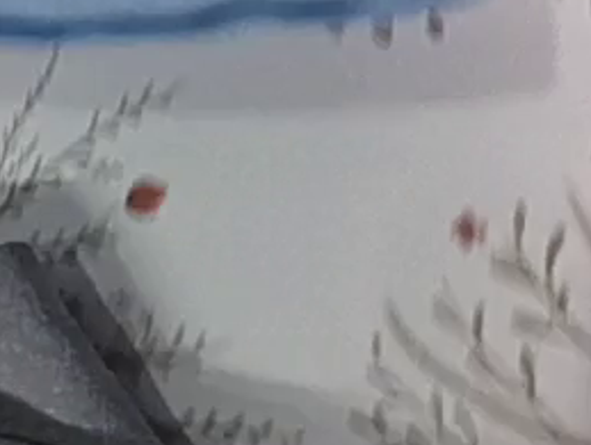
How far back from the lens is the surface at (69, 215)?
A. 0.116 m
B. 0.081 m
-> A.
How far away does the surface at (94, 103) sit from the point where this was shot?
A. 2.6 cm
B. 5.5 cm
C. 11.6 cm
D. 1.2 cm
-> C.
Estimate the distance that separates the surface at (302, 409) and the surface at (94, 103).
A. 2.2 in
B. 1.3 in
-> A.
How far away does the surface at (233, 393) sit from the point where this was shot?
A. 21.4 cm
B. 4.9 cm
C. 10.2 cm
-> C.
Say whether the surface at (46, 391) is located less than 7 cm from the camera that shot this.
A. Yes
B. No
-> B.
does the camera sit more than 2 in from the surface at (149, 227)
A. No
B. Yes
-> B.
